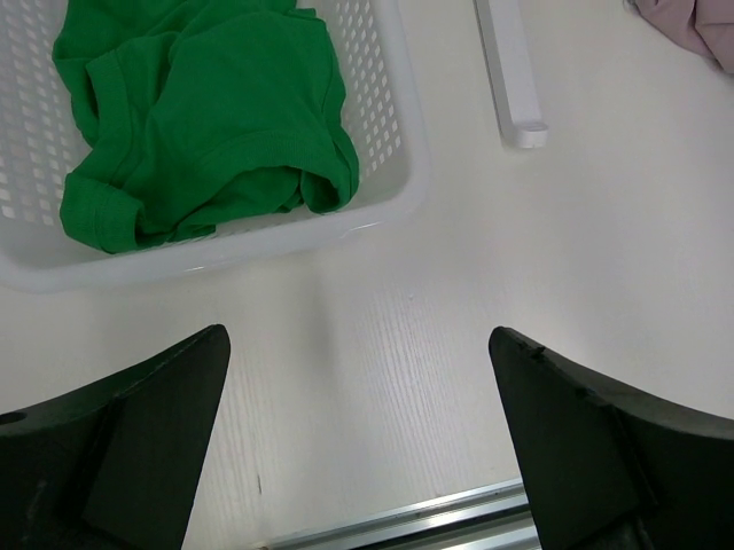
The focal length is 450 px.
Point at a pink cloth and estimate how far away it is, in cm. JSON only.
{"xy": [700, 25], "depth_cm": 40.8}
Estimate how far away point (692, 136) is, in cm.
41.7
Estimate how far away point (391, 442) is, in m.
0.356
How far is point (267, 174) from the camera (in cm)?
30.8
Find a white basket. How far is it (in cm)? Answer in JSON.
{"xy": [41, 146], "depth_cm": 29.5}
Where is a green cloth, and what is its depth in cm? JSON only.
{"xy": [208, 102], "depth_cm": 28.7}
